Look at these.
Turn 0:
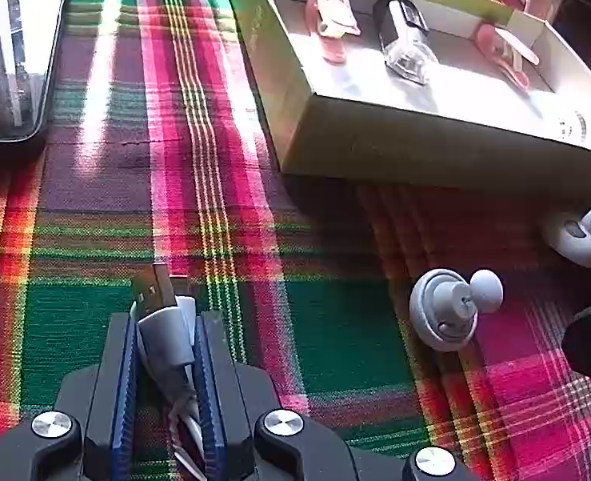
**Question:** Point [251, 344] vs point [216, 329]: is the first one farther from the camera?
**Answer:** Yep.

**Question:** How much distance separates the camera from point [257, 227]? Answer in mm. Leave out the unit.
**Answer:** 159

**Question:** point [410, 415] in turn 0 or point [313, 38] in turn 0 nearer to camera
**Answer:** point [410, 415] in turn 0

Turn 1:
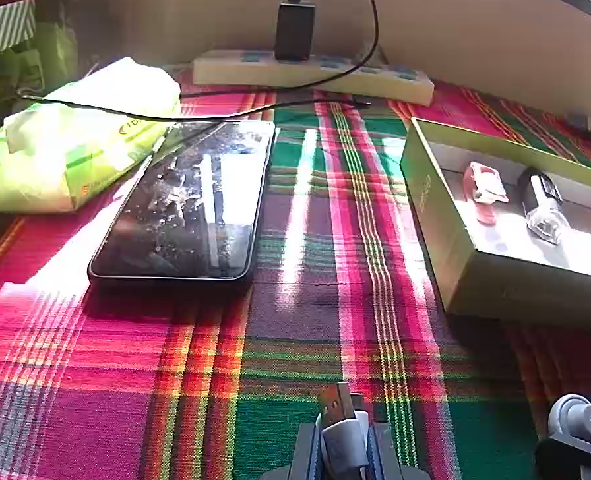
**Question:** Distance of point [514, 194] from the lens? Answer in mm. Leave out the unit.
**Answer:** 265

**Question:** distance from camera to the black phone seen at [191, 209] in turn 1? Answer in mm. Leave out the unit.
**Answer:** 198

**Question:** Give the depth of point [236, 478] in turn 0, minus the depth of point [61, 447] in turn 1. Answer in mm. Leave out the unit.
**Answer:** -34

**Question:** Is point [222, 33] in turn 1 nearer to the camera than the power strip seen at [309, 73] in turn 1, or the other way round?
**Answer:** power strip seen at [309, 73] in turn 1

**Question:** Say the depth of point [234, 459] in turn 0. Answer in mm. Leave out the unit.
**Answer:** 76

